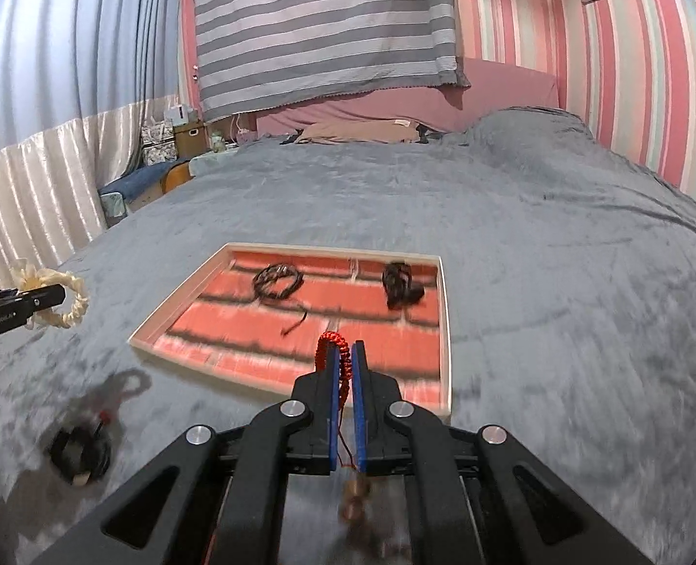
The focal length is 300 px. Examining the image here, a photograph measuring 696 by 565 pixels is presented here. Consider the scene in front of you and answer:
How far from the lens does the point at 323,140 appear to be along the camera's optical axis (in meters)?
1.425

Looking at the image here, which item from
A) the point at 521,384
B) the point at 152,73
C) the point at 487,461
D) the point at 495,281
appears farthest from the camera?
the point at 152,73

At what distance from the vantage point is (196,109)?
5.966 feet

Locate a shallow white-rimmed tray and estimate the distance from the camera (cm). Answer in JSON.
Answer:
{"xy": [445, 308], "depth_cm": 31.0}

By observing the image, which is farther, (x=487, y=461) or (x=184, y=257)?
(x=184, y=257)

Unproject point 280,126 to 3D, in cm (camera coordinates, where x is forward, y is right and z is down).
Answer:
(172.2, -43.3, -100.9)

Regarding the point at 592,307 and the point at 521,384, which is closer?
the point at 521,384

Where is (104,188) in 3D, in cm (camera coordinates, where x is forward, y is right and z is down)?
(134.9, -152.4, -58.2)

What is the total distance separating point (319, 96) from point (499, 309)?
68.11 inches

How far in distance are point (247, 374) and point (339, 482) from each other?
5.59 inches

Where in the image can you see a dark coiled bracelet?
(80, 454)

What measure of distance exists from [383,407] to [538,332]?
12.02 inches

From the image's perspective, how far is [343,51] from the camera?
1390 mm

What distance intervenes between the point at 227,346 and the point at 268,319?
0.061 metres

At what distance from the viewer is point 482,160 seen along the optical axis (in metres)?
1.052

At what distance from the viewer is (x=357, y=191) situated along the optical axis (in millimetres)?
741

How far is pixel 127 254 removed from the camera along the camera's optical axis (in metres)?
0.525

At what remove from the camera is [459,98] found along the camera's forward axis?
1.456 metres

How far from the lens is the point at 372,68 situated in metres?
1.434
